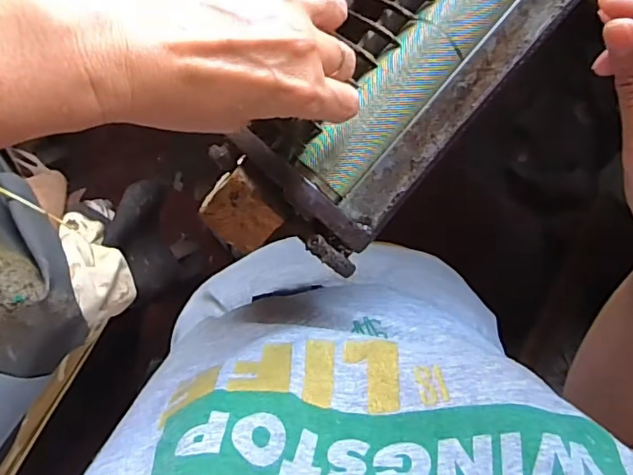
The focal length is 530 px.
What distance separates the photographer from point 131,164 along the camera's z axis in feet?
3.671

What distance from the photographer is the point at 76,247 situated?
583 mm

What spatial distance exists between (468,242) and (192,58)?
1.177m

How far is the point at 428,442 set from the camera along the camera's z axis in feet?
0.839

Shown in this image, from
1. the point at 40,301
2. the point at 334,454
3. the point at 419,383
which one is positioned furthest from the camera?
the point at 40,301

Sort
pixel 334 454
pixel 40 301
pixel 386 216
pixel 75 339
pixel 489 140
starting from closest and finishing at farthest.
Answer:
pixel 334 454 < pixel 386 216 < pixel 40 301 < pixel 75 339 < pixel 489 140

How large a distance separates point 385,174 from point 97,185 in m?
0.941

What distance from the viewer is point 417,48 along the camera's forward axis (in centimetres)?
29.0

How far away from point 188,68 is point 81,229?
0.504 metres

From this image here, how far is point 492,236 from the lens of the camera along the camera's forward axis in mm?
1257

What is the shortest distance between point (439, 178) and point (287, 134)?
0.996 metres

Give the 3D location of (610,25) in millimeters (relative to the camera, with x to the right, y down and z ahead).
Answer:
(117, -84, 210)

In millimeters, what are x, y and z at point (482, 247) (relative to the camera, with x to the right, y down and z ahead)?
(405, 23, 1286)

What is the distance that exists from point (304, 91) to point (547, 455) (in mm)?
196

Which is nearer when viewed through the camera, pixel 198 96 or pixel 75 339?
pixel 198 96

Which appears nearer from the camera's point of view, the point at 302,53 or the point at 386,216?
the point at 302,53

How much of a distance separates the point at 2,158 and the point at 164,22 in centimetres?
68.0

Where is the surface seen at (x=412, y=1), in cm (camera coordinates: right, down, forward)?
(5.4, -13.3, 29.9)

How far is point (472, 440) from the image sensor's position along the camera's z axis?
253 mm

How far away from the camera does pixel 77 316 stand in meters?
0.545

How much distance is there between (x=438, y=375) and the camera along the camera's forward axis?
0.278 metres

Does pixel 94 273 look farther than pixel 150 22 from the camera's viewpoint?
Yes

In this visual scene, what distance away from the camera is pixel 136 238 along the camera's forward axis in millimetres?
739
